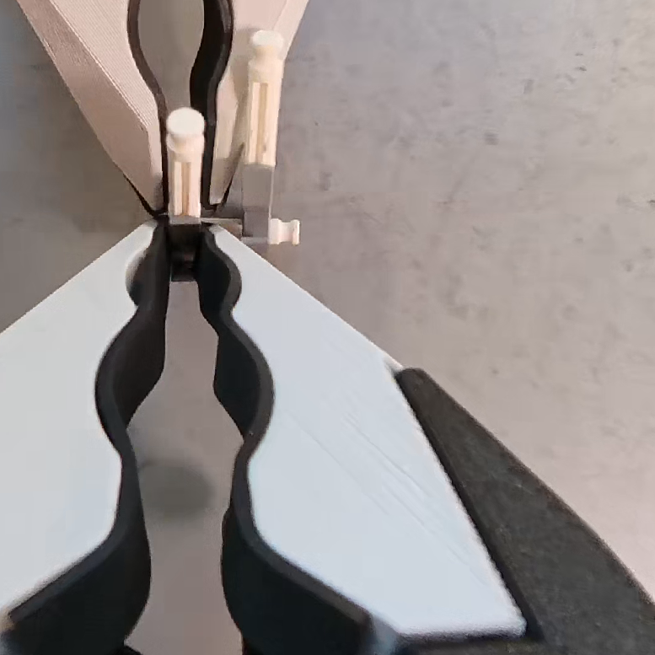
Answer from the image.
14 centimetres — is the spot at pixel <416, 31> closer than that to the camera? no
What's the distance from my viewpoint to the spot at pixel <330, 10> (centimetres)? 18.0 centimetres
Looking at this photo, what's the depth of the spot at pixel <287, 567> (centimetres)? 7.0 centimetres
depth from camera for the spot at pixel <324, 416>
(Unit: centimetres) 9.0 centimetres
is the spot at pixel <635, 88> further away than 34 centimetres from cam no
